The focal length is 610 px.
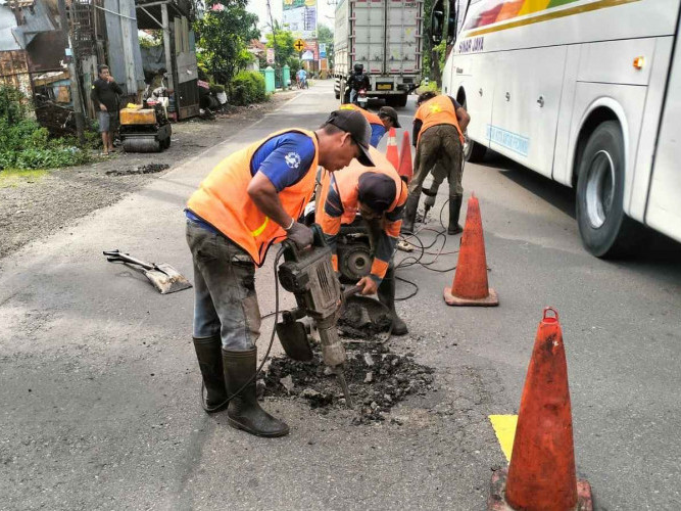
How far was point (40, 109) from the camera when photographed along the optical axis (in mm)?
13122

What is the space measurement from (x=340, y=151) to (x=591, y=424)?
1.94 m

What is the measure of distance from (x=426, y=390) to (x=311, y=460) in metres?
0.90

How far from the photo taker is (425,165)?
21.7 ft

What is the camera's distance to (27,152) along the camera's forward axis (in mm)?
11453

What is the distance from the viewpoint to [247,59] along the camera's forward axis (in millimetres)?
28040

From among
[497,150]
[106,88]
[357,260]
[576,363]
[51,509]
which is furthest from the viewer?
[106,88]

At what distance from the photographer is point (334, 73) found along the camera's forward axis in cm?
2944

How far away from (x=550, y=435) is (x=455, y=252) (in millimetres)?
3879

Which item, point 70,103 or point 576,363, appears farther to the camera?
point 70,103

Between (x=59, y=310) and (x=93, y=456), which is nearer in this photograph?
(x=93, y=456)

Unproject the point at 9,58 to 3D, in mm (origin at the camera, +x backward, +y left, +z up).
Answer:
(-12940, 6977, 4146)

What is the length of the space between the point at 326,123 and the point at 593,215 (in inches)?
160

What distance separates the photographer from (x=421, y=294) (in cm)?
510

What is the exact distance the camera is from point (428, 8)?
100.0 ft

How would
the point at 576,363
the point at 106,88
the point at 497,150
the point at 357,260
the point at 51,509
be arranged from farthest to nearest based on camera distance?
the point at 106,88 > the point at 497,150 > the point at 357,260 > the point at 576,363 > the point at 51,509

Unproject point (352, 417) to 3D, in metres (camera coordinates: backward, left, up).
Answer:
(-3.29, -0.07, -0.87)

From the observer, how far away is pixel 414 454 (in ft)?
9.72

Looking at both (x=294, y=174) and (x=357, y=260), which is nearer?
(x=294, y=174)

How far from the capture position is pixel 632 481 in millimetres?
2754

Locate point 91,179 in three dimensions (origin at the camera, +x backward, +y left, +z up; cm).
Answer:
(-1013, 412, 126)

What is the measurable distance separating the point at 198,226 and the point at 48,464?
4.43ft

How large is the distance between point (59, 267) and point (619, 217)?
17.1ft
